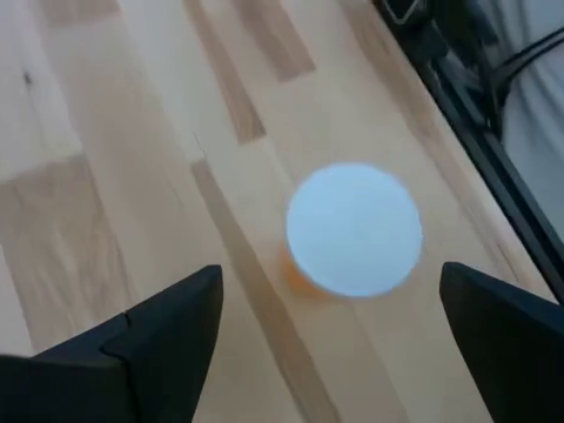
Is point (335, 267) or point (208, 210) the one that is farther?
point (208, 210)

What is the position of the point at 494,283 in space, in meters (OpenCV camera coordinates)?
(0.050, 0.017, 0.087)

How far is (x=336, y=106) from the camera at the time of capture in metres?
0.21

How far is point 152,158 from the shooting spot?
19.4 centimetres

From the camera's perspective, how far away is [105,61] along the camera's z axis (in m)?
0.21

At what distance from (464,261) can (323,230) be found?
0.11 m

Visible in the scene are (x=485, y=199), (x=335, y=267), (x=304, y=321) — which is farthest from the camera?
(x=485, y=199)

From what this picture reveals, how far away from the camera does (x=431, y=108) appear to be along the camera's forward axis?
0.22 m

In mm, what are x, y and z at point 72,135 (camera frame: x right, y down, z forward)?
(-104, -38, 193)

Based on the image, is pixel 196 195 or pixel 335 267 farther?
pixel 196 195

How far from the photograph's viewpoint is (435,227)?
0.646 ft

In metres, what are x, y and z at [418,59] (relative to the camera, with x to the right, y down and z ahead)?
(0.082, -0.091, 0.224)

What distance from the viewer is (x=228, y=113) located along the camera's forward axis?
205 mm

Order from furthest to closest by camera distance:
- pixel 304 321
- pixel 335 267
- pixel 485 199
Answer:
pixel 485 199
pixel 304 321
pixel 335 267

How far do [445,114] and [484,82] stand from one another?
1.00 inches

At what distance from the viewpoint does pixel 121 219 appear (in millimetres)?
184

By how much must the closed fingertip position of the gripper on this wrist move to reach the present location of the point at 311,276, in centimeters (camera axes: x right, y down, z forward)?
(-0.5, 0.0, 1.0)

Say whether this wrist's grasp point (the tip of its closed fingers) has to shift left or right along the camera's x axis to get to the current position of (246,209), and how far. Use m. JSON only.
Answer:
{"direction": "left", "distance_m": 0.032}

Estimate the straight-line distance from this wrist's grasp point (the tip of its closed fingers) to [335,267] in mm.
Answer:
12

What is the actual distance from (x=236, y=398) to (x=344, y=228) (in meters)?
0.10

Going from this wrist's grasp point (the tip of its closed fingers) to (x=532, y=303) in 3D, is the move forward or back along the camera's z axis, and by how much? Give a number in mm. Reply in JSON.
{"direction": "back", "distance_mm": 34}

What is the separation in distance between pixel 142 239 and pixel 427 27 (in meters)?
0.19

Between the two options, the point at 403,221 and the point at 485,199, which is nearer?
the point at 403,221

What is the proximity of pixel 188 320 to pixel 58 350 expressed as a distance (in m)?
0.03

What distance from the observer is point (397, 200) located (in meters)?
0.13

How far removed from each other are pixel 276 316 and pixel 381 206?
8.1cm

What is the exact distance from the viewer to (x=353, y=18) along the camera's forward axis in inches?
9.07
